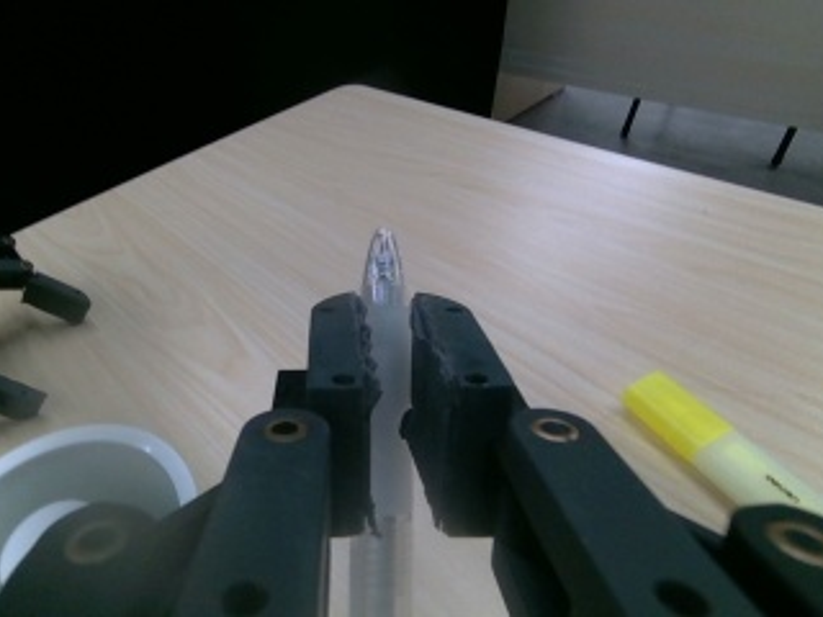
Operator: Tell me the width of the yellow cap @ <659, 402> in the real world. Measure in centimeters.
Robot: Around 2.3 centimeters across.
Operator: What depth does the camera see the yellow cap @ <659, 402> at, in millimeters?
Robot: 250 millimeters.
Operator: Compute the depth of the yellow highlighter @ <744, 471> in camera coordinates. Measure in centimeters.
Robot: The yellow highlighter @ <744, 471> sits about 22.0 centimeters away.
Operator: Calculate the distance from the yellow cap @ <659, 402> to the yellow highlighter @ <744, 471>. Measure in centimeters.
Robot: roughly 4.1 centimeters
